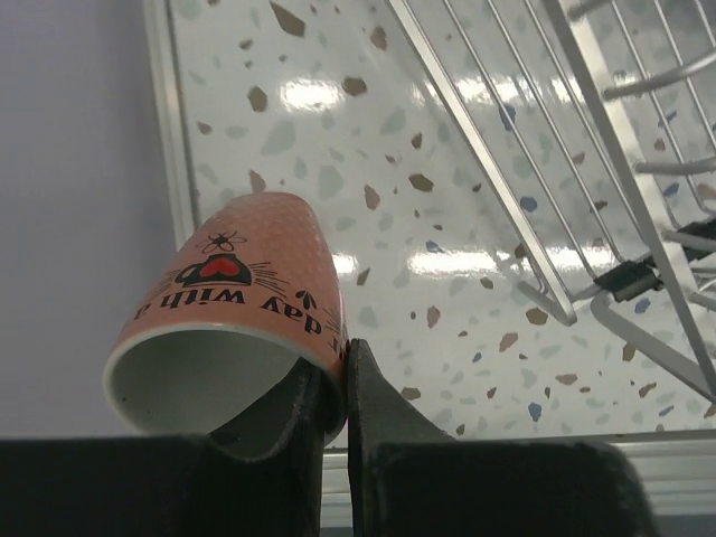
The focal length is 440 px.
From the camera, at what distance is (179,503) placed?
1.18 inches

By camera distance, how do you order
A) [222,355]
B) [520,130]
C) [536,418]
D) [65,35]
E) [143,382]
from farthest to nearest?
1. [536,418]
2. [520,130]
3. [65,35]
4. [222,355]
5. [143,382]

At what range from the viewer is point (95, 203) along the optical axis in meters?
0.295

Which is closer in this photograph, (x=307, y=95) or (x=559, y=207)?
(x=307, y=95)

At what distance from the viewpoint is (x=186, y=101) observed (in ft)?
1.115

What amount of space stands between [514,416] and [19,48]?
18.24 inches

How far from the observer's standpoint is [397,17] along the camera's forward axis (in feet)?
0.812

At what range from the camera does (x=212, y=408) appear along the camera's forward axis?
0.504 ft

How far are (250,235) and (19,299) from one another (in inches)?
6.76

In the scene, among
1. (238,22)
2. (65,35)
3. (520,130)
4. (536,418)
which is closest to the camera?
(65,35)

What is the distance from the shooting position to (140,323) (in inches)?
4.20

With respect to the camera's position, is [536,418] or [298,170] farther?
[536,418]

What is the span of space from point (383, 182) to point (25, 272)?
246 mm

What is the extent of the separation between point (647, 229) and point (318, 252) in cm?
12.7

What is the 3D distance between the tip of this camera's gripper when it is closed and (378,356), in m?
0.260

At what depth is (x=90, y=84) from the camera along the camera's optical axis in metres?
0.291

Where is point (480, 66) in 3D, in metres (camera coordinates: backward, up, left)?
(-0.333, 0.158, -0.089)

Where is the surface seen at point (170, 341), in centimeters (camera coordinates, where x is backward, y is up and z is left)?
(-14.8, -2.4, 6.6)

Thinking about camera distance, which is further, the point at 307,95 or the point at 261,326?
the point at 307,95

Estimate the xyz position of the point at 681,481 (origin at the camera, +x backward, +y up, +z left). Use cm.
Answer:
(-44.3, -21.5, -32.5)

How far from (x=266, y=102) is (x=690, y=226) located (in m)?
0.326

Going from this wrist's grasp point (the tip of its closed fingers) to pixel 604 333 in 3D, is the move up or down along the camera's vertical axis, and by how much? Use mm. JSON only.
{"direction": "down", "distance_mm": 33}

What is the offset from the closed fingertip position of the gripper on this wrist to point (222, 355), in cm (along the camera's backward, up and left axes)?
(-1.6, -0.7, 4.6)

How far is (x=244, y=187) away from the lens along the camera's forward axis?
1.175 ft

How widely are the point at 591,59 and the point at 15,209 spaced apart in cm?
27.7

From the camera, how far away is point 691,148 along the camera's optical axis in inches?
13.98

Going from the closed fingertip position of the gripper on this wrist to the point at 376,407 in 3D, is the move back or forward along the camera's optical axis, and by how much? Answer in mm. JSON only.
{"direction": "back", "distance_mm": 61}
